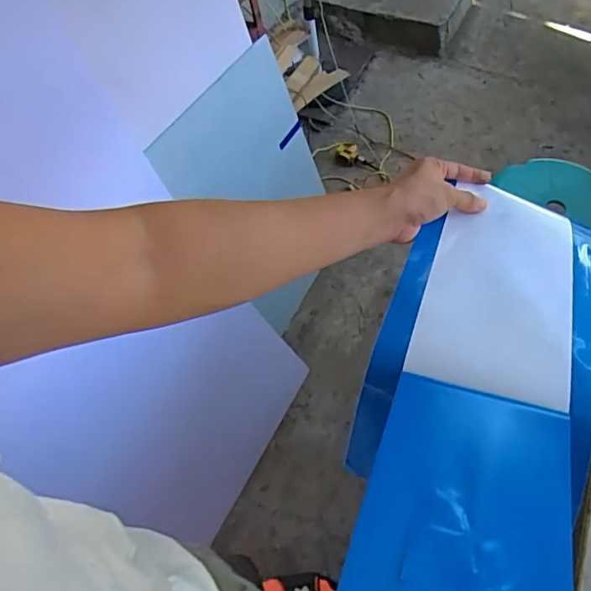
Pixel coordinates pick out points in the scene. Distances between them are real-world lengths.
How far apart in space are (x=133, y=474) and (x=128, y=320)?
493 millimetres

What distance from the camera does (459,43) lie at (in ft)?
7.339

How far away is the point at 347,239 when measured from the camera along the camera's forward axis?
0.505 meters

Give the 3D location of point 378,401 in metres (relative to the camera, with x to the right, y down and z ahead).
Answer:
(0.083, 0.093, 0.507)

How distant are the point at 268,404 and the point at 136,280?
999mm

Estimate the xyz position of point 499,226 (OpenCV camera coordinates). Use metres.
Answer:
(0.233, -0.079, 0.562)

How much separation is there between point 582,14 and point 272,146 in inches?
73.86

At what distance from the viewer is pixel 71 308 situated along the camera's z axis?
1.155ft

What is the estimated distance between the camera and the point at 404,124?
2.068 m

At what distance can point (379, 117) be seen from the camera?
6.524 ft

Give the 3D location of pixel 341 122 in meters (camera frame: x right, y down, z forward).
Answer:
(0.190, -0.683, 1.992)

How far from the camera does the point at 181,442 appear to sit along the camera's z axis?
0.952 meters

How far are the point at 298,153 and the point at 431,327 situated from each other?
1029 mm

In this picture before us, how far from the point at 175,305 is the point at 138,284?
3.8 cm

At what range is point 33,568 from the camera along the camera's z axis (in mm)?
316

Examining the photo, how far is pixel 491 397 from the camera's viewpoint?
1.484 feet

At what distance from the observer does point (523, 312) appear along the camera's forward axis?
50.6 centimetres

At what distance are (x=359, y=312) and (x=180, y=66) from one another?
0.898m
